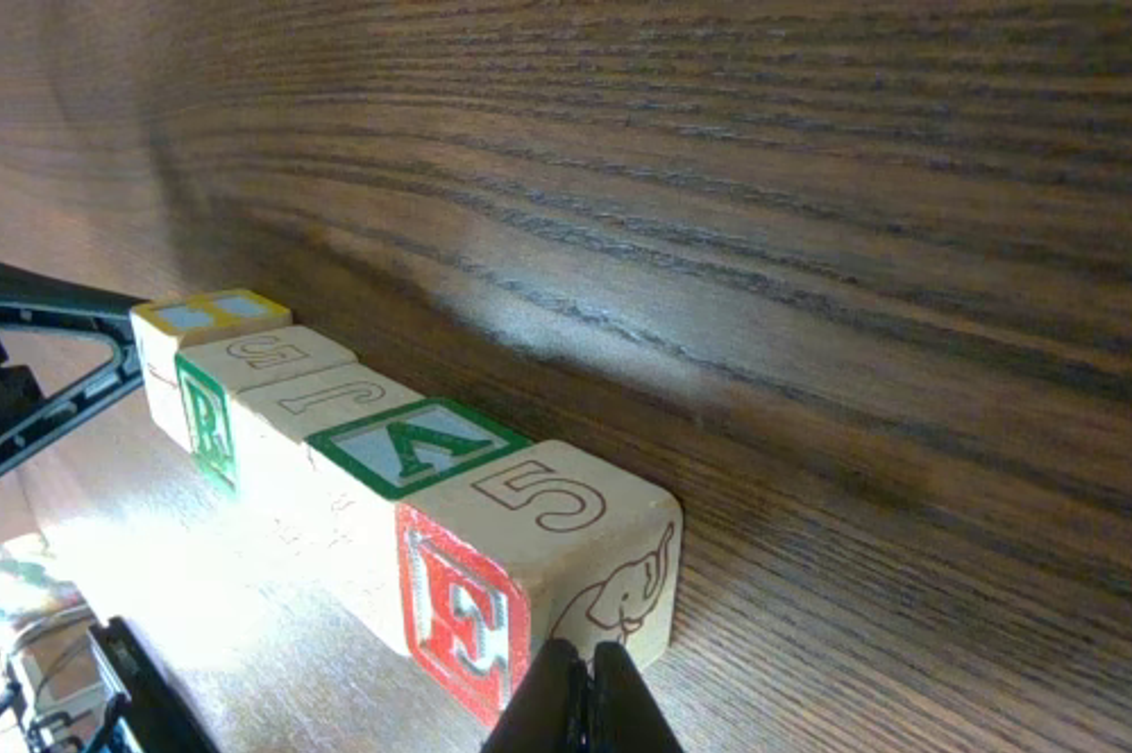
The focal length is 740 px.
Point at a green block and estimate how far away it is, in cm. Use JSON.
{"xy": [205, 398], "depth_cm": 15.6}
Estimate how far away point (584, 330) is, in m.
0.114
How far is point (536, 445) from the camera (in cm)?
12.4
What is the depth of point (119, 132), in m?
0.248
